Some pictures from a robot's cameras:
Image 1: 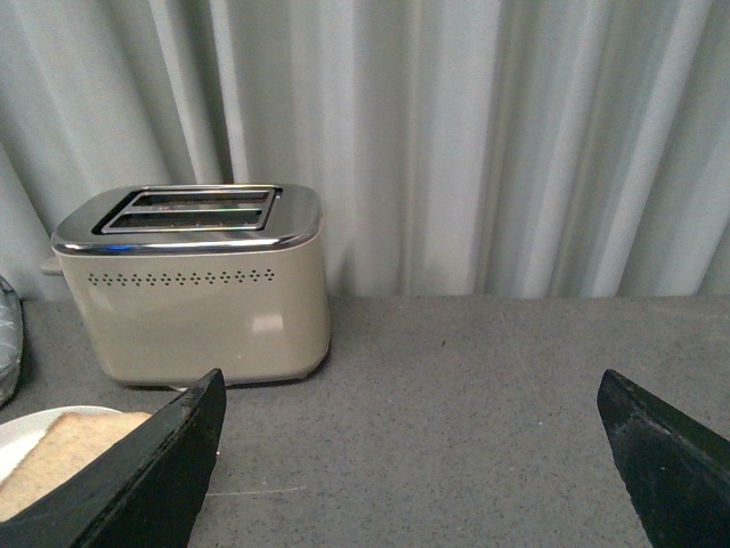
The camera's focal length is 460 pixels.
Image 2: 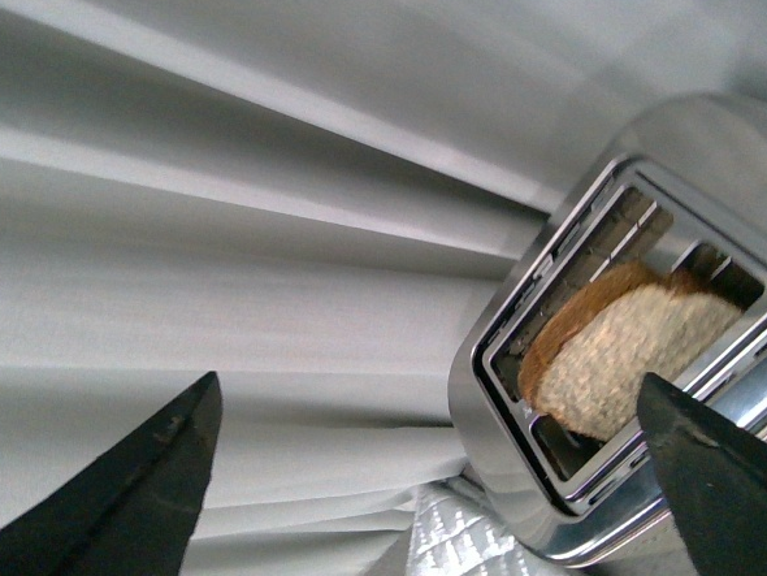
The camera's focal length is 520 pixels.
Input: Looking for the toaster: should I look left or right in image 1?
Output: Left.
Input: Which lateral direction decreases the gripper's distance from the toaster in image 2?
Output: Right.
